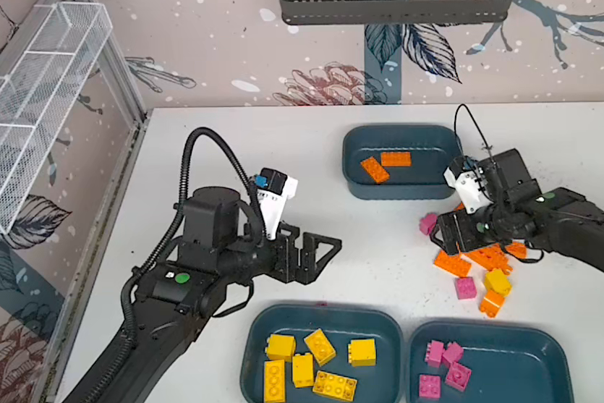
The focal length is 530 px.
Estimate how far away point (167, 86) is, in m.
1.244
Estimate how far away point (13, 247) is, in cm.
86.1
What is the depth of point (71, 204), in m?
1.047
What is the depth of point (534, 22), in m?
1.127
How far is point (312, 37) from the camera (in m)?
1.162
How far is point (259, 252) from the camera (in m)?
0.691
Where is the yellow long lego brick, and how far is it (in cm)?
(274, 371), 85.1 cm
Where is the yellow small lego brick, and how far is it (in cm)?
(498, 281), 93.8 cm
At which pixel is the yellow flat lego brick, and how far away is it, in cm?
(317, 342), 87.6 cm
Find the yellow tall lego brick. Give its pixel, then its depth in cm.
(303, 364), 83.5 cm
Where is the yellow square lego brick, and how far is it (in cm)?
(362, 351), 85.1 cm
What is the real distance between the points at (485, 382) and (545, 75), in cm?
72.5
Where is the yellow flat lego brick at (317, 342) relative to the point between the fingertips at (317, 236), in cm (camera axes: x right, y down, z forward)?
-0.8, 18.8, 7.8
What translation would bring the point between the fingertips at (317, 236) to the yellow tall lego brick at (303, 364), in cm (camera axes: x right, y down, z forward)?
-2.6, 20.8, 3.8
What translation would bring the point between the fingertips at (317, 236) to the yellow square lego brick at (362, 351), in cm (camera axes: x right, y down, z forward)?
6.7, 19.5, 5.4
